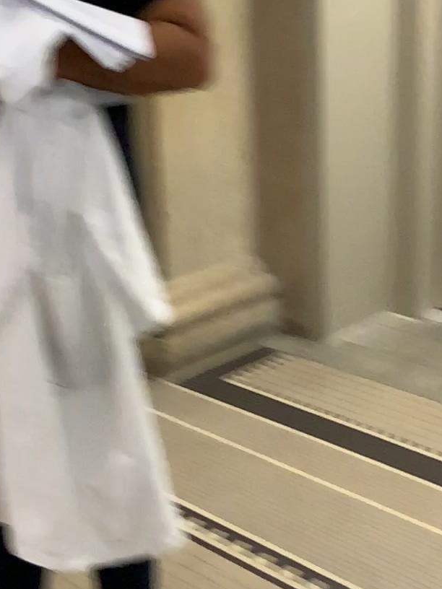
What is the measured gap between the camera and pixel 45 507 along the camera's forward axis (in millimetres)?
1741

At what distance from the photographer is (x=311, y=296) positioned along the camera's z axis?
13.2ft

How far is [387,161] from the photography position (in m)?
3.99

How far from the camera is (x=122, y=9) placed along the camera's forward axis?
1761 mm

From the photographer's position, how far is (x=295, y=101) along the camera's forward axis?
3.80m

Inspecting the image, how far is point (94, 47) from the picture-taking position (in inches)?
63.1

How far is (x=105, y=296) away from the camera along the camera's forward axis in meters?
1.76

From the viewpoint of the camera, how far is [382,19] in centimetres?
383

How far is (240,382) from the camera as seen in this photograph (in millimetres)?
3745

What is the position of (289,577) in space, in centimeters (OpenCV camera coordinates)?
(16, 64, 265)
